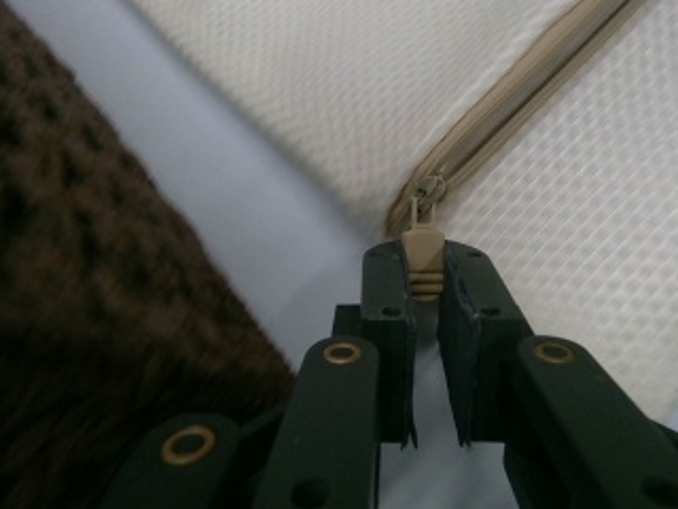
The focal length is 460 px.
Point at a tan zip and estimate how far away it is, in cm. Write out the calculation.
Location: (573, 39)
Edges: (488, 91), (521, 124)
Size in pixels = sqrt((521 - 488)**2 + (124 - 91)**2) = 47 px
Actual size ~ 1.3 cm
Distance from the camera = focal length * actual size / size in pixels = 460 * 1.3 / 47 = 12.7 cm
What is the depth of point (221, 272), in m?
0.132
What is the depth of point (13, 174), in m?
0.067
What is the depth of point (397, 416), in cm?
7.8
